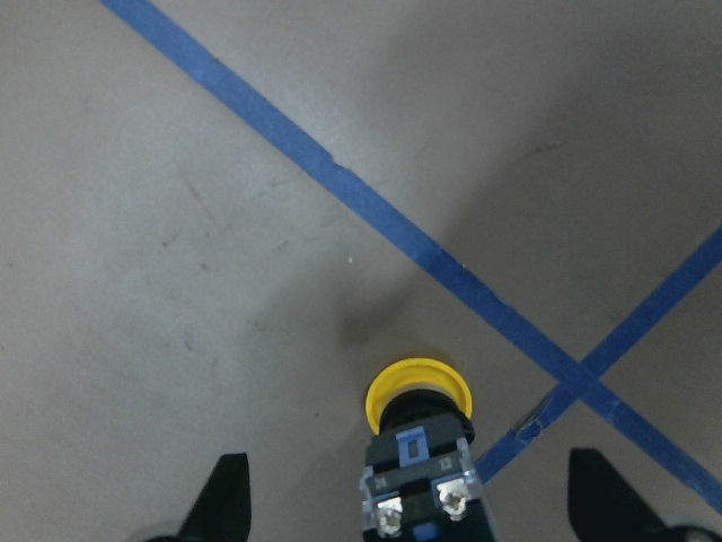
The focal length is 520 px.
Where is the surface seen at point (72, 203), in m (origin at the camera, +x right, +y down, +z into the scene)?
(-0.105, -0.024, 0.186)

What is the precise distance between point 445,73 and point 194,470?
0.182 meters

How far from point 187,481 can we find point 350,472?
0.223ft

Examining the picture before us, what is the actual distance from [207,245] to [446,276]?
88 millimetres

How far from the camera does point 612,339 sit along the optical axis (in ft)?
0.650

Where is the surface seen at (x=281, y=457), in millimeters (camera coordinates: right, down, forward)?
(-34, 76, 212)

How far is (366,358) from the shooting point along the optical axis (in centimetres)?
20.1

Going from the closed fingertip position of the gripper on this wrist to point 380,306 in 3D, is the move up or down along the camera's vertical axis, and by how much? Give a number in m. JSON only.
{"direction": "up", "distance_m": 0.045}

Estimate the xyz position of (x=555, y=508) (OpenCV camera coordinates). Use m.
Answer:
(0.079, 0.099, 0.217)

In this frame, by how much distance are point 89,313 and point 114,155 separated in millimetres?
61

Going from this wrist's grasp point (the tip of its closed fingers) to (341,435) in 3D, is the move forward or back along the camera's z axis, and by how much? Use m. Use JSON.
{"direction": "forward", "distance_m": 0.050}

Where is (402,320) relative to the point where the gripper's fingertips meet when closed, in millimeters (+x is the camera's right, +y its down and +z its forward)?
(2, -40, 37)

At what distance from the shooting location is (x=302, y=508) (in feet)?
0.711

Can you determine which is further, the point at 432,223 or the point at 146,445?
the point at 146,445

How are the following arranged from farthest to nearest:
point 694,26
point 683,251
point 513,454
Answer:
point 513,454, point 683,251, point 694,26

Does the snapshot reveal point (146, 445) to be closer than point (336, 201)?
No

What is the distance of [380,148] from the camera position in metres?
0.181

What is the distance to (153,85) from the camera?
17.6cm

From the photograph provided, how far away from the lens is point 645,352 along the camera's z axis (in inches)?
7.83

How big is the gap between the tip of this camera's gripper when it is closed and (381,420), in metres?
0.044

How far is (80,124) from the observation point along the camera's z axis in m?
0.179

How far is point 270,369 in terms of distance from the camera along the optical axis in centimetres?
20.4

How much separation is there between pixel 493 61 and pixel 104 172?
0.457 ft

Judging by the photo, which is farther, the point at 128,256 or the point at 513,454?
the point at 513,454

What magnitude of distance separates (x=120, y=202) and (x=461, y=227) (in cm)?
12.3

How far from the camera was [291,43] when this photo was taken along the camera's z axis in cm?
17.2

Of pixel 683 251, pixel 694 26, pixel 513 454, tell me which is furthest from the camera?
pixel 513 454
